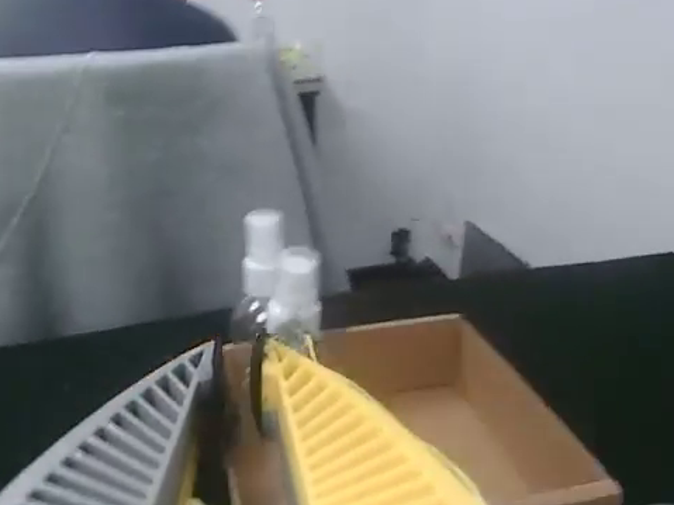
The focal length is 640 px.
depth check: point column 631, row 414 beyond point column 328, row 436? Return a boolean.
true
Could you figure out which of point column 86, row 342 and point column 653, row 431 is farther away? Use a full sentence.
Measured from the camera, the farther of point column 86, row 342 and point column 653, row 431 is point column 86, row 342.
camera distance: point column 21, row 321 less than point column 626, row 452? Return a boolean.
false
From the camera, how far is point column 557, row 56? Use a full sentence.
The distance between the lens and point column 557, row 56 is 1185 mm.
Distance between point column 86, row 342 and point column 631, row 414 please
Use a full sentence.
The real-world distance between point column 86, row 342 and point column 631, row 414 is approximately 419 mm.
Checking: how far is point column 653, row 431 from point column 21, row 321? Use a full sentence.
The 3D distance between point column 653, row 431 and point column 21, row 321 comes to 536 mm.
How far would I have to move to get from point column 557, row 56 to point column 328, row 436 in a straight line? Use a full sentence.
The real-world distance between point column 557, row 56 and point column 328, row 436 is approximately 1217 mm.
